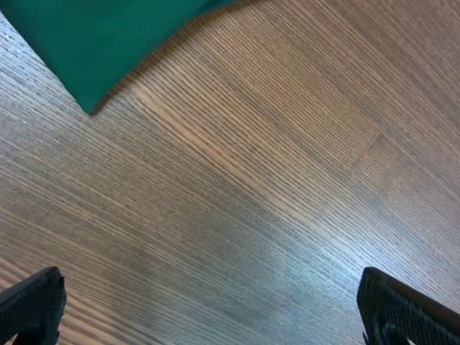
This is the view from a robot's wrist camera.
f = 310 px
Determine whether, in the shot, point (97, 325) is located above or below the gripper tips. below
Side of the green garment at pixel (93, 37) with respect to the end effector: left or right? left
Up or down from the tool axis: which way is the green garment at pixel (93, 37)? up
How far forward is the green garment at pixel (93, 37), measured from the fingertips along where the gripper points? 0.100 metres
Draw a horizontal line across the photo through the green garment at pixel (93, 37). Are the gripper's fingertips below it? yes
